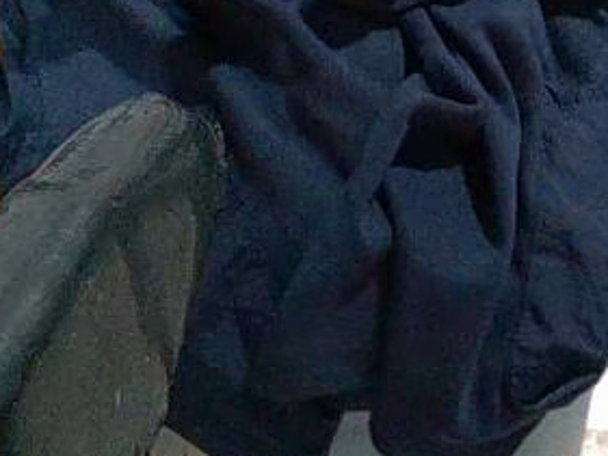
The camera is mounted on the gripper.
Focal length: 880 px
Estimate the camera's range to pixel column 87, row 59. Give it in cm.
31.7 cm.

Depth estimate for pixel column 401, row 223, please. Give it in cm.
27.8 cm.

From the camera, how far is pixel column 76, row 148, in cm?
8.6 cm.

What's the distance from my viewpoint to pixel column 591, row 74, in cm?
32.1 cm.

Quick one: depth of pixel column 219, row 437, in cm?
32.2 cm.

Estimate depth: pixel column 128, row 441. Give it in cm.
8.5 cm.

